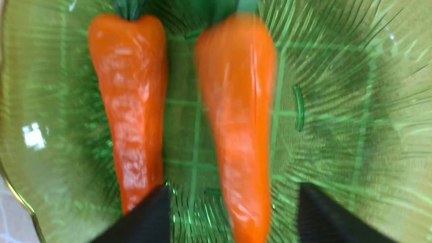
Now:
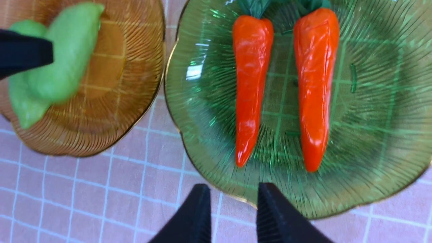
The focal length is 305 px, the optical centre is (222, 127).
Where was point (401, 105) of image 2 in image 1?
[375, 150]
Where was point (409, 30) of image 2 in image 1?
[386, 31]
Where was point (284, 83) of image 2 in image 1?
[197, 115]
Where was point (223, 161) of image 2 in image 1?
hidden
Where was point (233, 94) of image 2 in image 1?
hidden
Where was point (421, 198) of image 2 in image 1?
out of view
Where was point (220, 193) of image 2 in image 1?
out of view
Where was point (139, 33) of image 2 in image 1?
out of view
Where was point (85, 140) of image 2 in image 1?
out of view
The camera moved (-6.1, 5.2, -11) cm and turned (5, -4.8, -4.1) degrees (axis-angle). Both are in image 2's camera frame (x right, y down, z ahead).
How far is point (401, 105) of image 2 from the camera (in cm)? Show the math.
In image 1: (375, 150)
Lens distortion: small
Without the rotation = (375, 150) rotated by (-5, 4.8, 4.1) degrees = (407, 191)
Shift in y = 191 - 105 = 86 px
Pixels from centre = 191 - 127 = 64 px
Depth = (focal length * move down - pixels from centre * move ahead) / shift = (305 * 5.2 - 64 * (-11)) / 86 = (1586 - (-704)) / 86 = 2290 / 86 = 26.6 cm
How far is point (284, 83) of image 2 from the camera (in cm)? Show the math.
In image 1: (197, 115)
Lens distortion: small
Without the rotation = (197, 115) rotated by (-5, 4.8, 4.1) degrees = (223, 141)
Shift in x = 223 - 284 = -61 px
Pixels from centre = 223 - 222 = 1 px
Depth = (focal length * move right - pixels from centre * move ahead) / shift = (305 * (-6.1) - 1 * (-11)) / (-61) = (-1860.5 - (-11)) / (-61) = -1849.5 / (-61) = 30.3 cm
